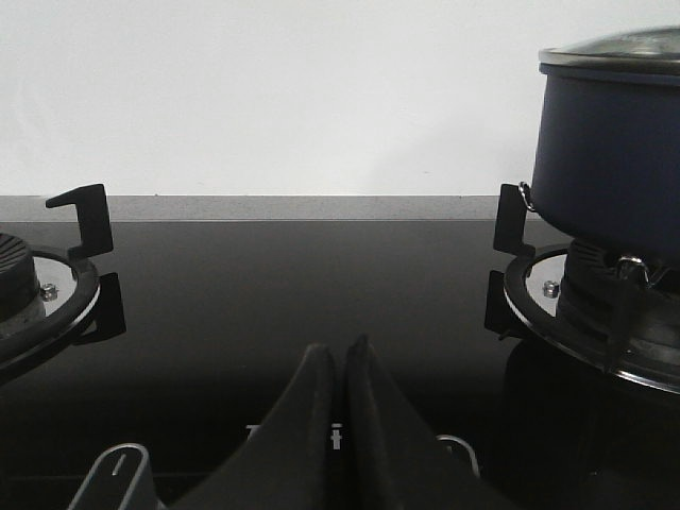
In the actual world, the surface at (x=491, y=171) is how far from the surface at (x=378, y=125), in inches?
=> About 5.1 inches, straight-line.
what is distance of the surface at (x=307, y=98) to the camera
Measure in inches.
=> 20.6 inches, roughly.
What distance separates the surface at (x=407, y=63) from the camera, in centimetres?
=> 51.6 centimetres or so.
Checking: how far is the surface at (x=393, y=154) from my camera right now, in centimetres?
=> About 54.7 centimetres from the camera.
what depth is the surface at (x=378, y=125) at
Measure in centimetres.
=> Roughly 53.6 centimetres.
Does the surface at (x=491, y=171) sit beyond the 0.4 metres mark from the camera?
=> yes
